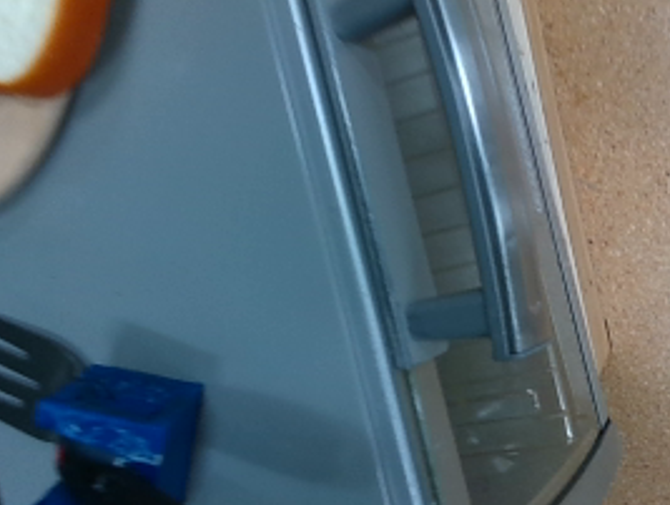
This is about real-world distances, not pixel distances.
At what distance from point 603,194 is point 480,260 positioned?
0.256 m

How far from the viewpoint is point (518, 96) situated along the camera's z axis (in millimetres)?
382

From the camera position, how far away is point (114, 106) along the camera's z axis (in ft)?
0.915

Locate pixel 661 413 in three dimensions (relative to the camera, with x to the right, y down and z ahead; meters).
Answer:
(0.191, 0.094, 0.443)

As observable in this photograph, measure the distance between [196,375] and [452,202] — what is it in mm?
152

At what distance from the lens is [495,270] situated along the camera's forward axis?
0.219 m

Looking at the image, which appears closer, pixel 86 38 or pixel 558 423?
pixel 86 38

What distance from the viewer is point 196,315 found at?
0.273 metres

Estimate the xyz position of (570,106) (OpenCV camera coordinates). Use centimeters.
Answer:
(14.0, -8.6, 45.0)

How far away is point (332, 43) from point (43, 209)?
5.14 inches

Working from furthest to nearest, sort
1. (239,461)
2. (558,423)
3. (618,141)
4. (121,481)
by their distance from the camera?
(618,141), (558,423), (239,461), (121,481)

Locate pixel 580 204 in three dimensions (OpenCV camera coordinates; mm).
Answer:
(147, -28, 452)

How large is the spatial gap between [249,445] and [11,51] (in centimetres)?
15.1

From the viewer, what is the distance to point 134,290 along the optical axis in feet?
0.932

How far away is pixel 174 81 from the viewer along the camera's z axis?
267 mm

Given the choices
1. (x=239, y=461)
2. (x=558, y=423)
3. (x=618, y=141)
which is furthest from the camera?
(x=618, y=141)

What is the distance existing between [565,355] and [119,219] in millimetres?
223

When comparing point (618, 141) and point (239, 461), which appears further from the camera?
point (618, 141)

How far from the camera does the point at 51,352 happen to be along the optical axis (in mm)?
302

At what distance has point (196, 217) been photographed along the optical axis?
10.61 inches

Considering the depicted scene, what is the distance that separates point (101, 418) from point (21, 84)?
110mm

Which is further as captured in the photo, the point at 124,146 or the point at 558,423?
the point at 558,423

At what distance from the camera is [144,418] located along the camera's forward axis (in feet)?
0.796
